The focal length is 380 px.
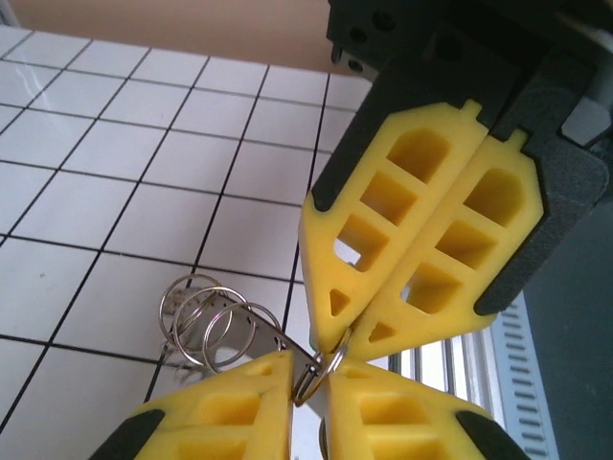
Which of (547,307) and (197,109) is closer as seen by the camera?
(547,307)

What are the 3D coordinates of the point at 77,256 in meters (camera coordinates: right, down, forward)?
(-0.231, 0.025, 0.382)

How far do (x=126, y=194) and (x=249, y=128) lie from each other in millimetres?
183

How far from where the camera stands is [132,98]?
0.542m

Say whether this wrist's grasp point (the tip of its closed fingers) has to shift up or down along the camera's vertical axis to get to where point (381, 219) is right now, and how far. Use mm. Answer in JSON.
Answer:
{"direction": "up", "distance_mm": 37}

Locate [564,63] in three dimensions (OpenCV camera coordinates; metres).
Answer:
(0.053, -0.035, 0.077)

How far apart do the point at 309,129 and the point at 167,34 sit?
35.4 cm

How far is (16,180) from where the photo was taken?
434 millimetres

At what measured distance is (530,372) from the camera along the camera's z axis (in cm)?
34.3

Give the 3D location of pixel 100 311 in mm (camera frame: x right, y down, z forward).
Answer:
(-190, 74, 348)

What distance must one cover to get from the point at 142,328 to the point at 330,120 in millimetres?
369

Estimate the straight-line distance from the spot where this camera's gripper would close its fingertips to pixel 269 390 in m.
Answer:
0.024

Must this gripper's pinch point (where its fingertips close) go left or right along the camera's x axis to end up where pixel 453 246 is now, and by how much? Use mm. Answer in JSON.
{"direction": "right", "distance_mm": 36}

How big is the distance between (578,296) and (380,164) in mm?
423

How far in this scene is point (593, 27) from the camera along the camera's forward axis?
8.2cm

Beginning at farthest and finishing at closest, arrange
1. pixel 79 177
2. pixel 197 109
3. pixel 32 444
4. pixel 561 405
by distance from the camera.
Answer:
pixel 197 109
pixel 79 177
pixel 561 405
pixel 32 444

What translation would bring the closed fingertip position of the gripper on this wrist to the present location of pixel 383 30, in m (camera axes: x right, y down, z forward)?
(0.020, -0.088, 0.007)

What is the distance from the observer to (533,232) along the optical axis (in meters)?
0.082

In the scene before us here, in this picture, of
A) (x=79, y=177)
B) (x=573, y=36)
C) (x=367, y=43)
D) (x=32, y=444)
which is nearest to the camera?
(x=573, y=36)

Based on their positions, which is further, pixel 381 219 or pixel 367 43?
pixel 367 43

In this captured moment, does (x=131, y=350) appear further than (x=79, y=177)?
No

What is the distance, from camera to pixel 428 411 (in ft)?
0.210

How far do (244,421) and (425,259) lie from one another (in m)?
0.051

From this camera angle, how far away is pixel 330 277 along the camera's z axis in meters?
0.088

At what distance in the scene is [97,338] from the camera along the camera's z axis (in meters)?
0.334

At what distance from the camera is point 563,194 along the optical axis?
8.0cm

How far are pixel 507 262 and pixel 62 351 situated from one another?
363 millimetres
